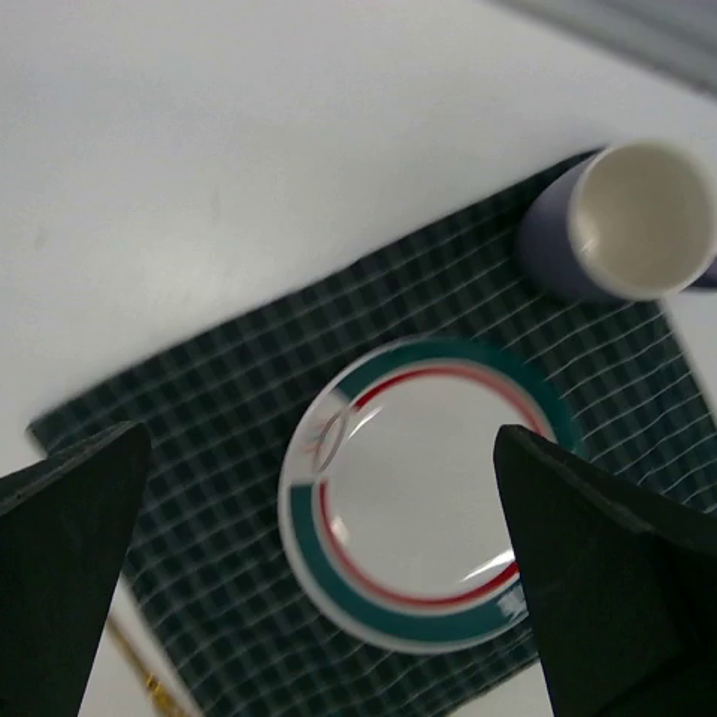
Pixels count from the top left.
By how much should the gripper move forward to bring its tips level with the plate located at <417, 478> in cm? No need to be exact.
10 cm.
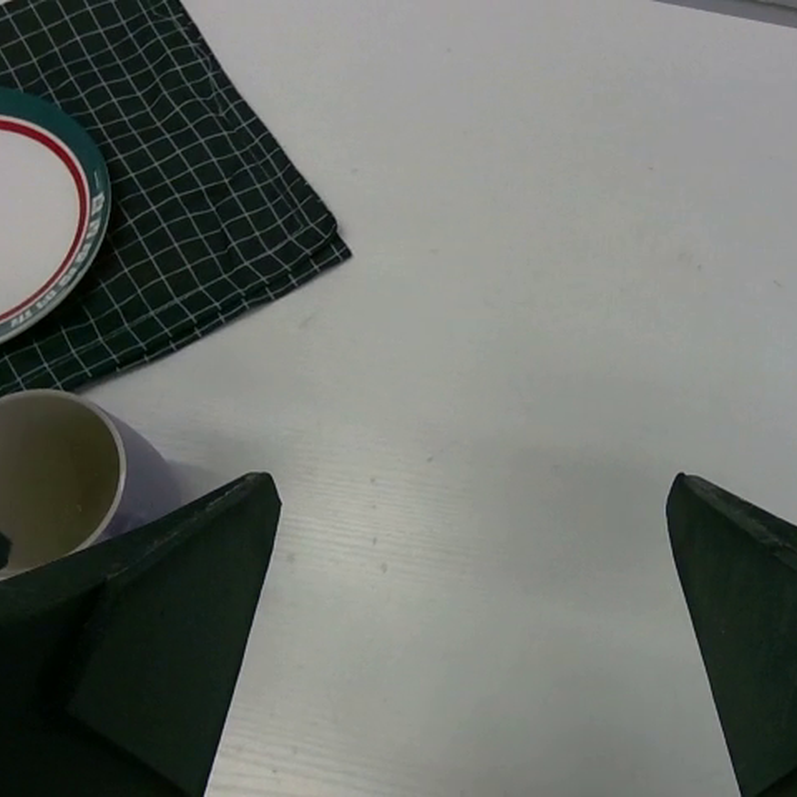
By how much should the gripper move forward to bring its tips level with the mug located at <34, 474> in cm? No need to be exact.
10 cm.
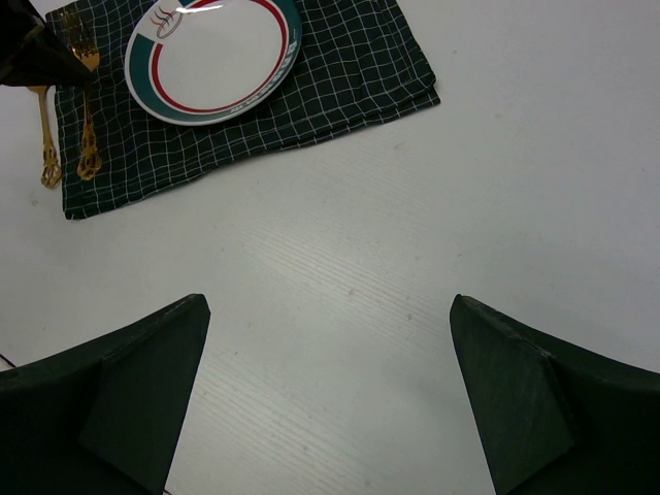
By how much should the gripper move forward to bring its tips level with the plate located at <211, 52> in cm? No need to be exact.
37 cm.
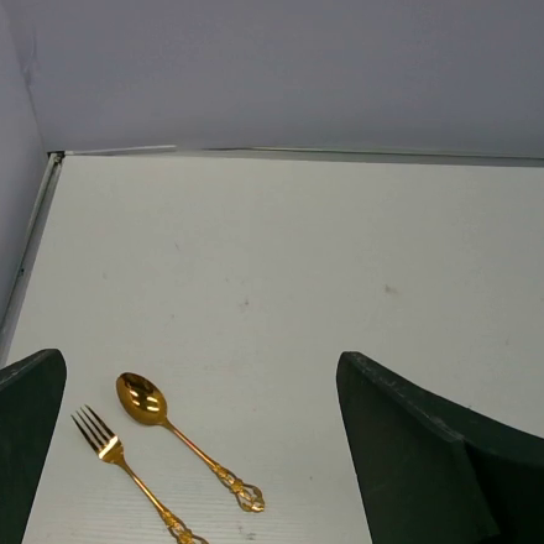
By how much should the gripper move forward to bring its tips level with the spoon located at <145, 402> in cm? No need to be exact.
17 cm.
